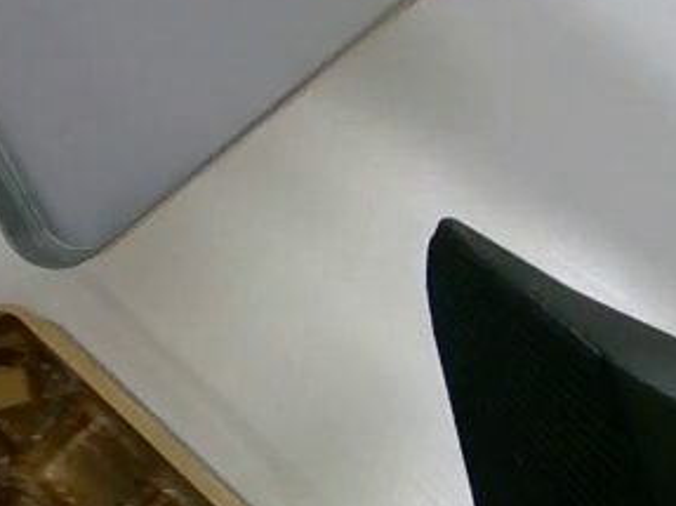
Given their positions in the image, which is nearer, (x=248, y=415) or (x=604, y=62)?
(x=248, y=415)

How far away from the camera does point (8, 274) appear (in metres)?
0.39

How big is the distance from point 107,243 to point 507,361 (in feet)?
0.51

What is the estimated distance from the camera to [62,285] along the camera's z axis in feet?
1.28

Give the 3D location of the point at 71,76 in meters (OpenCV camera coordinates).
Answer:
(-0.077, -0.051, 0.259)

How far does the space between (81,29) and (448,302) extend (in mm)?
160

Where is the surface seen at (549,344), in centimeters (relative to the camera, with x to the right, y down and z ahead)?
(2.3, 1.0, 10.9)

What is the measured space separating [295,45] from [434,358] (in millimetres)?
189

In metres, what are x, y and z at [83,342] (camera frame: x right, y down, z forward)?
(-0.107, 0.038, 0.386)

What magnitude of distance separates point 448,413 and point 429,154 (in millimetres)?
108

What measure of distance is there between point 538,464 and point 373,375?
0.28 metres

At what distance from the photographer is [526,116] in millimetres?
412

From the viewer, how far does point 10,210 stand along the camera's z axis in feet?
0.83

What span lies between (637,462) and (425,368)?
30.1cm

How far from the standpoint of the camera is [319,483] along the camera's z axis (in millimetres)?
380

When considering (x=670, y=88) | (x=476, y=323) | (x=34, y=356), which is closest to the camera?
(x=476, y=323)

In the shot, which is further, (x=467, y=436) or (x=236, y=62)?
(x=236, y=62)

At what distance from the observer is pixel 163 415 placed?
38.2cm

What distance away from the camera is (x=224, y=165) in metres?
0.40

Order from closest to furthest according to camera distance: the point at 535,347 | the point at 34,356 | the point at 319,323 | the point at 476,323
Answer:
the point at 535,347
the point at 476,323
the point at 34,356
the point at 319,323

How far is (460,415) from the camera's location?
14.6 centimetres

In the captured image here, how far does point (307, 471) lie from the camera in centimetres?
38.1
